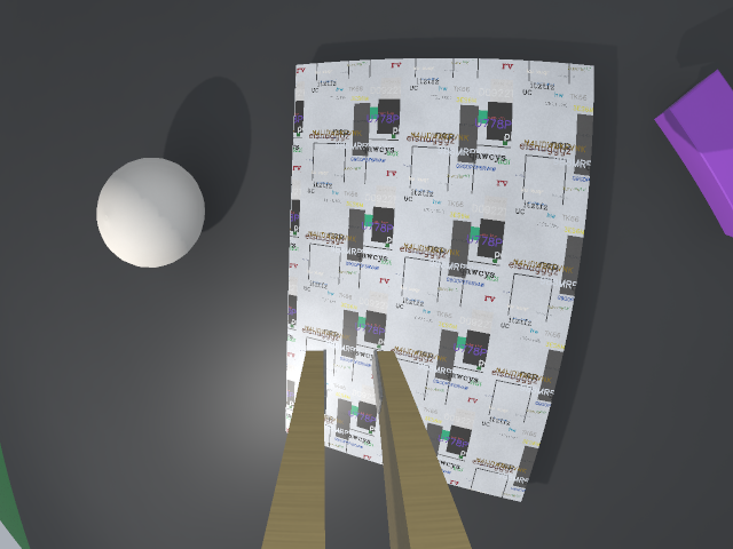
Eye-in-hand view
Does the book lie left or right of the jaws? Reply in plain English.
Right!
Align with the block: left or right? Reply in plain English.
Right!
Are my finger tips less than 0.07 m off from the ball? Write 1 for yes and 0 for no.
0
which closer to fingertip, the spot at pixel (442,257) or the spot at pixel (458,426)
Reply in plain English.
The spot at pixel (442,257) is the nearer one.
